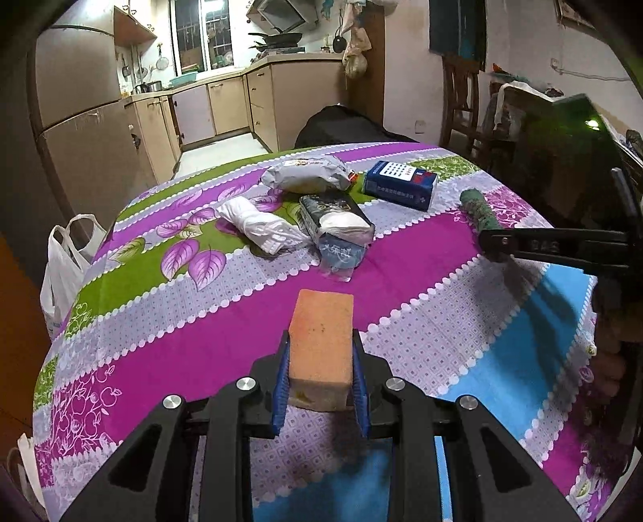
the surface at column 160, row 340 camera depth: 14 centimeters
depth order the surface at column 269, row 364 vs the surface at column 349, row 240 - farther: the surface at column 349, row 240
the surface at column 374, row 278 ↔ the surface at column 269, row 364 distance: 11 centimeters
